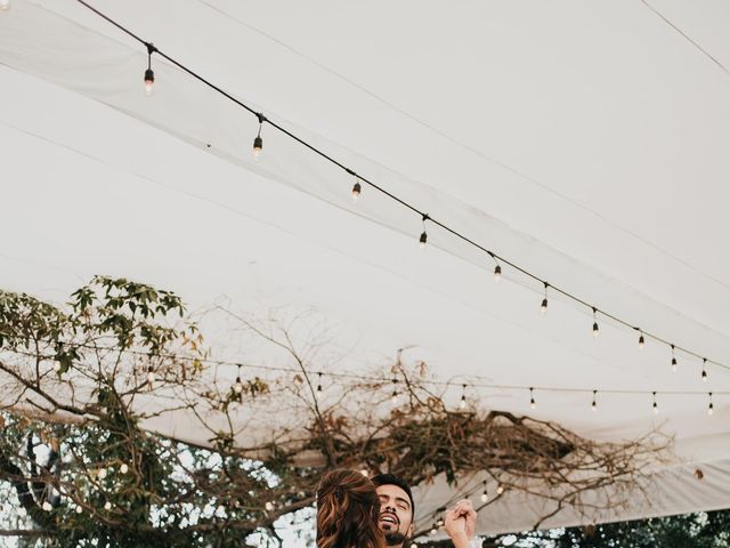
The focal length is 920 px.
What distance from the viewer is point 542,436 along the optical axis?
7141mm

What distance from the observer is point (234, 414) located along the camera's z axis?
22.7ft

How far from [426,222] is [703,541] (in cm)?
497

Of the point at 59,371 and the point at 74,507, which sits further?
the point at 74,507

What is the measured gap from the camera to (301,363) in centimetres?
584

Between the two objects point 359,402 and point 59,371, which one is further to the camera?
point 359,402

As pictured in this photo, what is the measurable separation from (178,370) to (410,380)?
1577 mm

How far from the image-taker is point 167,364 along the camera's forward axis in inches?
226

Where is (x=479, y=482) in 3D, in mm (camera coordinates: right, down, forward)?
(988, 1794, 7926)

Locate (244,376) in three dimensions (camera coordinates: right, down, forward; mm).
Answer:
(-804, 682, 6145)

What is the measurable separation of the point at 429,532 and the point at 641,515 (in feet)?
5.92

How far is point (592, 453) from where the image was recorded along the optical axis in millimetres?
7125

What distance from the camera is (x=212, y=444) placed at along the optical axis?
293 inches

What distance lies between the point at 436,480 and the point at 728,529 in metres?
2.45

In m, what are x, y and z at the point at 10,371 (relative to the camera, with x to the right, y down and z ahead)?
(-1.95, 0.54, 5.06)

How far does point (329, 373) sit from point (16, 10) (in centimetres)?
355

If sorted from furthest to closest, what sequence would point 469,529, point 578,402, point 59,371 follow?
point 578,402 → point 59,371 → point 469,529

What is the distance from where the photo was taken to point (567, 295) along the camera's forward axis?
4754 millimetres

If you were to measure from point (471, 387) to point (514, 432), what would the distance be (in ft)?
2.75

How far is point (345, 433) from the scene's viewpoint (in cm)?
704

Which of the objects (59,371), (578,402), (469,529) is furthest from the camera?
(578,402)

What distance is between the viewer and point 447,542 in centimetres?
833
